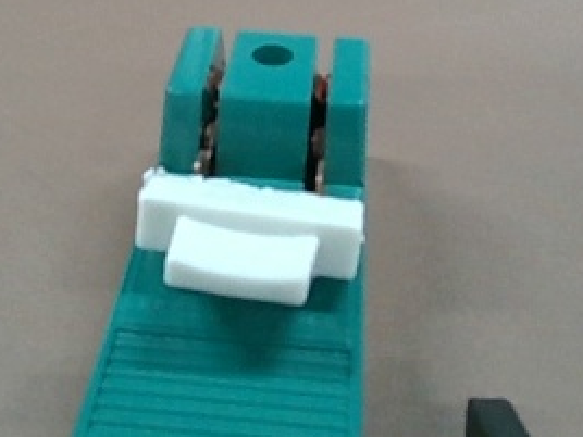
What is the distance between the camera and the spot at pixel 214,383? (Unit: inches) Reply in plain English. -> The estimated depth of the spot at pixel 214,383 from the camera is 5.3 in.
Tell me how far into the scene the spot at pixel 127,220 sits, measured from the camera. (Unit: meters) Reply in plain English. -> Seen from the camera, the spot at pixel 127,220 lies at a depth of 0.207 m.
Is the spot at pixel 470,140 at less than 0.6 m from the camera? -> yes
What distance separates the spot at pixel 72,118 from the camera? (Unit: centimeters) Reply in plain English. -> Measured from the camera, the spot at pixel 72,118 is 23.9 cm away.
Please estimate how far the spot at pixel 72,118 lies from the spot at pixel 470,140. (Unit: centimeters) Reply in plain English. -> In the real scene, the spot at pixel 72,118 and the spot at pixel 470,140 are separated by 11.3 cm, point to point.
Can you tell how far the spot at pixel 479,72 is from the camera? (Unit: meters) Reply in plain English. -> From the lens, the spot at pixel 479,72 is about 0.265 m away.
